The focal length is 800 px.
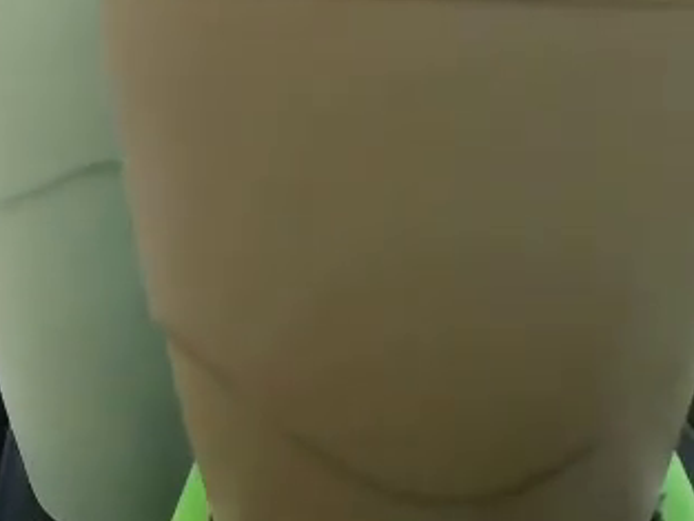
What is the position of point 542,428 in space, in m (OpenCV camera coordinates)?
(0.018, 0.016, 0.074)

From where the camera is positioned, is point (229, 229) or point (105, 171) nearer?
point (229, 229)

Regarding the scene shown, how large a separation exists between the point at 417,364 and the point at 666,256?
0.078ft

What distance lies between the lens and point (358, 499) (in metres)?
0.081

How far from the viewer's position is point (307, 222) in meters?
0.065

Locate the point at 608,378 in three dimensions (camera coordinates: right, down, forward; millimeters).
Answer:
(24, 11, 72)

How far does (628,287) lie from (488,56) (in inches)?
1.01

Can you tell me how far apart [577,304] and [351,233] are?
0.020 metres

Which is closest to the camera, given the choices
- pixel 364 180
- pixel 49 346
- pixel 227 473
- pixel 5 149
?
pixel 364 180

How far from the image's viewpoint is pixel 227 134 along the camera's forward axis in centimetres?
6.4

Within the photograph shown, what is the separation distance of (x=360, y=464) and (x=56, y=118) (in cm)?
8.8

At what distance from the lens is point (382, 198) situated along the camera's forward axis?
61 mm

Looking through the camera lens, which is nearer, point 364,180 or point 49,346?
point 364,180

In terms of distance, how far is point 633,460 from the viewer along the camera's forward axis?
0.083 m

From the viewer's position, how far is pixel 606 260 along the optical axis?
6.4cm

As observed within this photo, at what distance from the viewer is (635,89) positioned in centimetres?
5.6

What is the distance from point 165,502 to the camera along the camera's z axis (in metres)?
0.192

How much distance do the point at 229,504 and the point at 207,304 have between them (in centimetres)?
3.1

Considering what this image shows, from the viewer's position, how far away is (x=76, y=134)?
13.5 cm

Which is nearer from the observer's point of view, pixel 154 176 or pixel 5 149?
pixel 154 176

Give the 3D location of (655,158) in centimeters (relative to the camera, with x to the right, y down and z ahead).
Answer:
(2.4, -0.8, 6.0)

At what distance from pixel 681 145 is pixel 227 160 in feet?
0.121

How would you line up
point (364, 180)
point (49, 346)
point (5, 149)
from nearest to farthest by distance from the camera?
point (364, 180) < point (5, 149) < point (49, 346)
